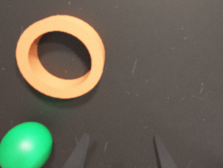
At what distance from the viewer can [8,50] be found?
0.780ft

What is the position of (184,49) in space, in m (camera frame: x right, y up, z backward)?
(0.096, 0.046, -0.226)

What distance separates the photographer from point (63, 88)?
0.777 ft

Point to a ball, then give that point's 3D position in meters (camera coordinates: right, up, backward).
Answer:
[25, 148], at (-0.107, -0.078, -0.244)

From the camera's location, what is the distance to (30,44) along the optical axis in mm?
207

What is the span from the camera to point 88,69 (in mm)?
246

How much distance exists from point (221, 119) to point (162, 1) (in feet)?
0.675

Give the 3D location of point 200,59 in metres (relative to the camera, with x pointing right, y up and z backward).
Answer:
(0.121, 0.034, -0.231)

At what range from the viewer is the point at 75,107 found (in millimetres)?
279

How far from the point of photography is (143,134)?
0.300 meters

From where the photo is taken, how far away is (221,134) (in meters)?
0.294

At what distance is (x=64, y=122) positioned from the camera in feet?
0.964
